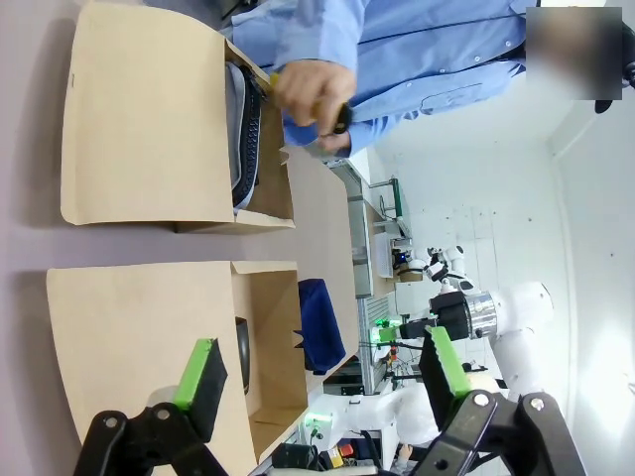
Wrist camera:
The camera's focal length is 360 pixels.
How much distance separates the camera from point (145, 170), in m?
approximately 0.294 m

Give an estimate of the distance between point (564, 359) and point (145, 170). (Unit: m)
approximately 3.752 m

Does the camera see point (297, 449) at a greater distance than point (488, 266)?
no

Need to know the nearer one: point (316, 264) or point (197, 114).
point (197, 114)

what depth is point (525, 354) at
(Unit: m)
approximately 0.578 m

